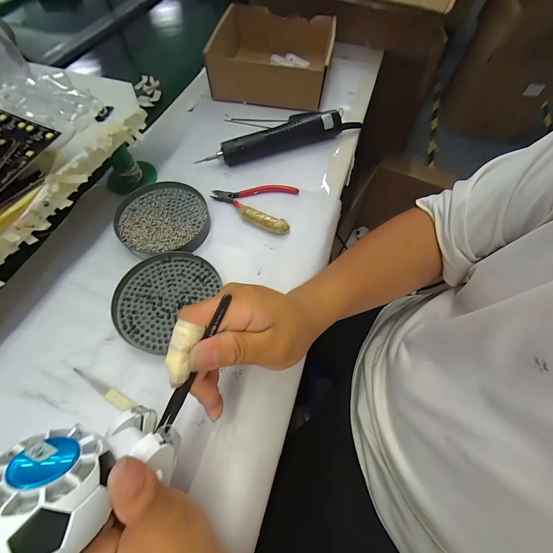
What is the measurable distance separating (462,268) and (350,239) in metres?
0.990

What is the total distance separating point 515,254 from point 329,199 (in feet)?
0.755

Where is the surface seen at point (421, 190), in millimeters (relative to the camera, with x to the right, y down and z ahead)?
(698, -414, 1262)

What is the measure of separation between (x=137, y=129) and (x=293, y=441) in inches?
20.95

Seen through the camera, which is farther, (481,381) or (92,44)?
(92,44)

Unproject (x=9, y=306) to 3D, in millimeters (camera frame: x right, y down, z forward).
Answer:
(-303, 34, 297)

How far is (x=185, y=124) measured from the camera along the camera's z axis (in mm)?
446

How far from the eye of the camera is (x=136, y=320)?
10.83 inches

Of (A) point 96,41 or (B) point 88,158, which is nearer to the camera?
(B) point 88,158

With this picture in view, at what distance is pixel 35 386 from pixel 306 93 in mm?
601

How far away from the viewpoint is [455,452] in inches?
8.82

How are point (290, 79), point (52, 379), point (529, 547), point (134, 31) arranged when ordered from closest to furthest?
point (529, 547) → point (52, 379) → point (290, 79) → point (134, 31)

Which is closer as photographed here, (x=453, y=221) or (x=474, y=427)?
(x=474, y=427)

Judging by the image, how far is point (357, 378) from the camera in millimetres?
384

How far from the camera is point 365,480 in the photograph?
1.167ft

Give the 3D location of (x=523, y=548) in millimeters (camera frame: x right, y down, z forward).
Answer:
(157, 173, 166)

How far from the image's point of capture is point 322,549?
36.9 centimetres

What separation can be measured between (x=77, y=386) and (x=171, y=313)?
10.8cm

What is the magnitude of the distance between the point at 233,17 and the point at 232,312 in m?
0.561

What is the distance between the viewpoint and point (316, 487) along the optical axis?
0.425 metres

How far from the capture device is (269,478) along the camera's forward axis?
244 mm

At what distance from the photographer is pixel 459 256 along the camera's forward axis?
0.944 ft

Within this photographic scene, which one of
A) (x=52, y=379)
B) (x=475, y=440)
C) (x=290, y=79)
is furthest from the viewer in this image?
(x=290, y=79)
